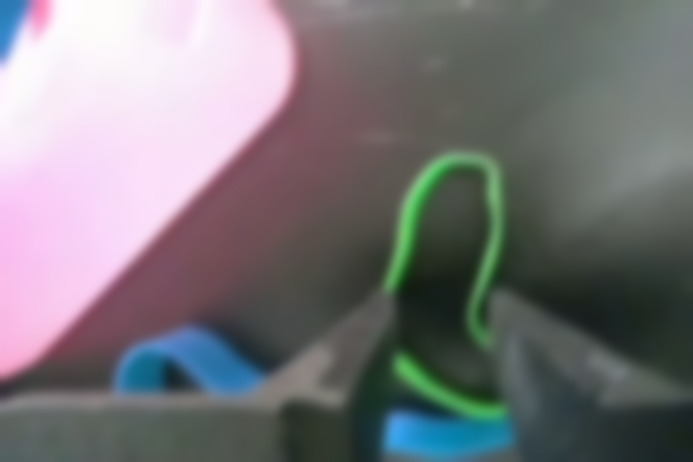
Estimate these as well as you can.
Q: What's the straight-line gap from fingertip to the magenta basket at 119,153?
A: Something like 12 centimetres.
